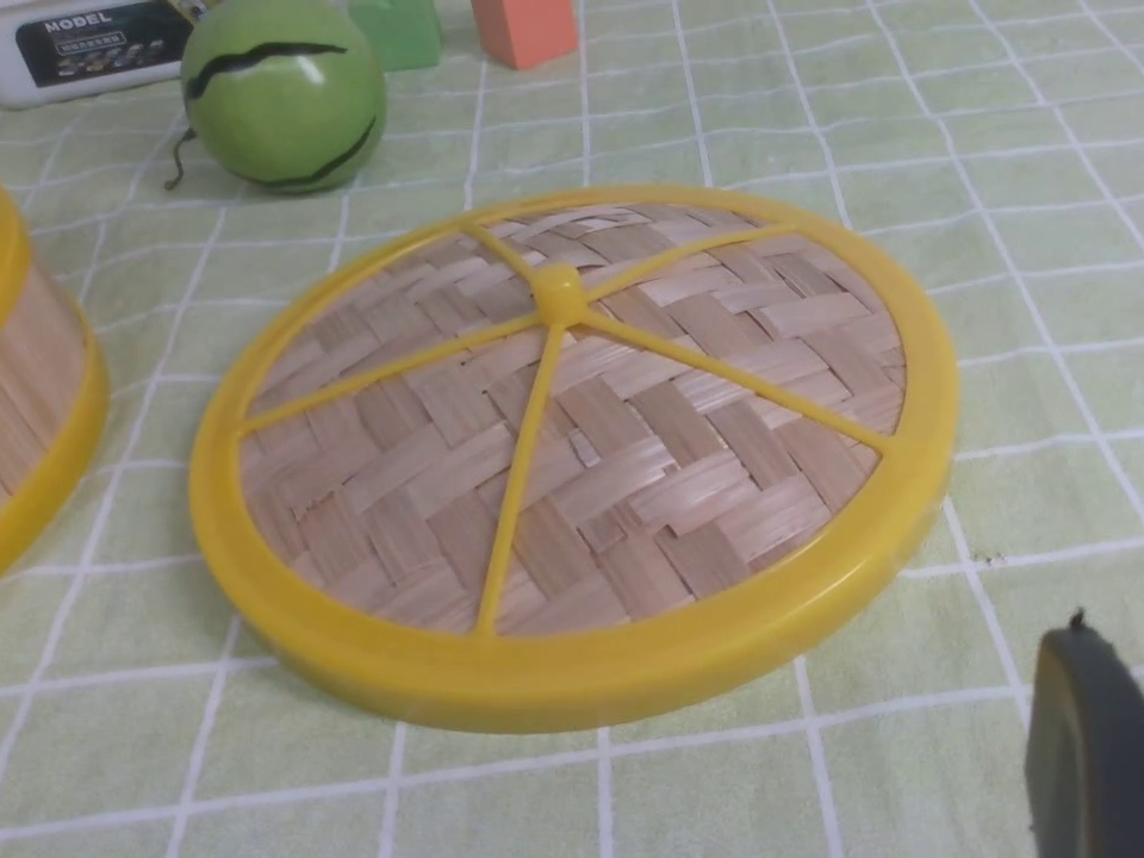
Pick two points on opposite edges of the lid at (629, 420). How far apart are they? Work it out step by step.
Real size ≈ 20.7 cm
Edges: (236, 467), (954, 382)
Size in pixels = √((954 - 236)² + (467 - 382)²) = 723 px
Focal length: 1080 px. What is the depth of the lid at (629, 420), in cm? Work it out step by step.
Distance = focal length · real size / size in pixels = 1080 · 20.7 / 723 = 30.9 cm
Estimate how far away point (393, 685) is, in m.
0.256
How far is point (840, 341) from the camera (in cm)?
32.4
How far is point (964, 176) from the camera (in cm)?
42.6
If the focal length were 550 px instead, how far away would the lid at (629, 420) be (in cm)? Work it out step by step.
Distance = focal length · real size / size in pixels = 550 · 20.7 / 723 = 15.7 cm
